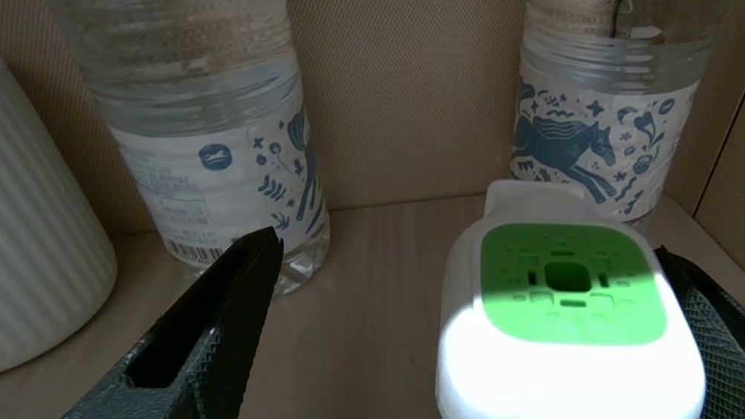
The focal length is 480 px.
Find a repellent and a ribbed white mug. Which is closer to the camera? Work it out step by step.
Repellent: pixel (570, 358), depth ≈ 8.2 cm
Ribbed white mug: pixel (10, 240), depth ≈ 16.1 cm
Comparison: 8.2 < 16.1
Closer: repellent
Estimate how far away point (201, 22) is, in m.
0.130
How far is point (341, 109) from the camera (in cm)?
21.1
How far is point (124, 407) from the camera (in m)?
0.069
